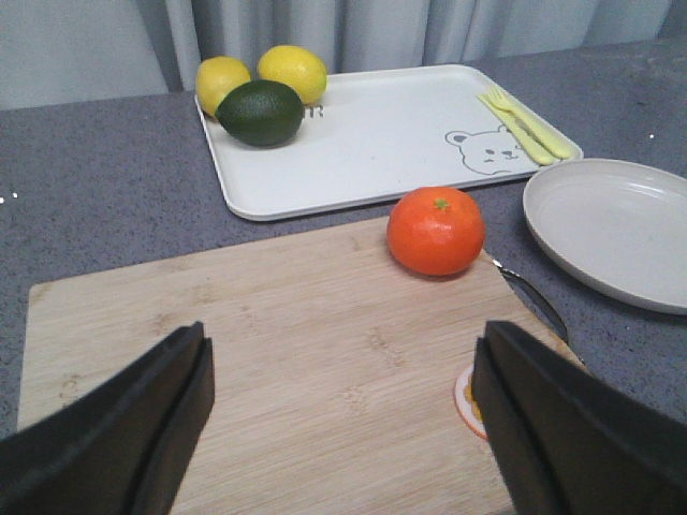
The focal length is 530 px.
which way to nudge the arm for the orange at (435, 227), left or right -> Right
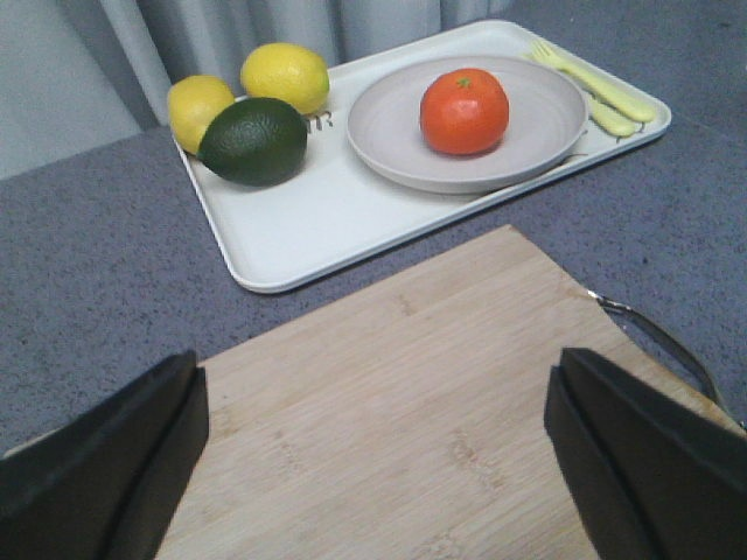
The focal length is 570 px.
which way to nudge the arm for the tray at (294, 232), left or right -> Left
